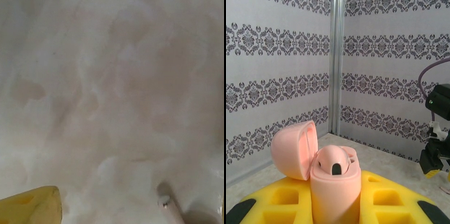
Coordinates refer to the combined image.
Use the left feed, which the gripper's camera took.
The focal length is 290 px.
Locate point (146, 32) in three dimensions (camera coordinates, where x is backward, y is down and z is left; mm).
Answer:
(-96, -28, -12)

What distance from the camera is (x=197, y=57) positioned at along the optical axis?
95mm

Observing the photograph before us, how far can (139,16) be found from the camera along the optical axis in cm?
9.5

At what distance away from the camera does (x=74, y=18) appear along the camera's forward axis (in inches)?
3.96

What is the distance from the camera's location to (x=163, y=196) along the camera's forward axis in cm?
11.4

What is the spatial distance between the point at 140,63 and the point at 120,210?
0.203ft

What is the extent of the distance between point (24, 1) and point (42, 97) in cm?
3.6

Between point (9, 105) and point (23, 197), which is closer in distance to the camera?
point (23, 197)

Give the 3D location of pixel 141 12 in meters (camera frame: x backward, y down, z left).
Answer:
(-0.095, -0.034, -0.010)

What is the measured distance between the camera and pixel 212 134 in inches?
4.03

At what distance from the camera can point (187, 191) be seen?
112 mm

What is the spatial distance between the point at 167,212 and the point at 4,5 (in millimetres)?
100

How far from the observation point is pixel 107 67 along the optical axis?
4.07 inches

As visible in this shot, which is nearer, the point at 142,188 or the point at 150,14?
the point at 150,14

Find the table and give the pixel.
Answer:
(53,61)

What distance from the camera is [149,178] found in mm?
113

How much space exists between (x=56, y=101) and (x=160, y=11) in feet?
0.17
